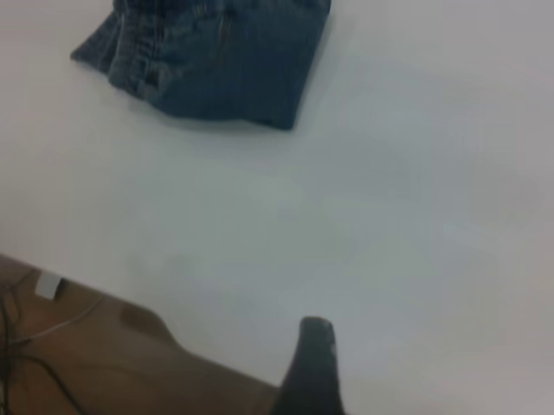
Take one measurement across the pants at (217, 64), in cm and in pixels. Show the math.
Real size ≈ 27.3 cm
Edge pixels: (86, 64), (311, 64)
Apparent size = 311 - 86 = 225 px
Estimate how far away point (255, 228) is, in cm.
54.2
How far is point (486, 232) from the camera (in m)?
0.508
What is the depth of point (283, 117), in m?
0.564
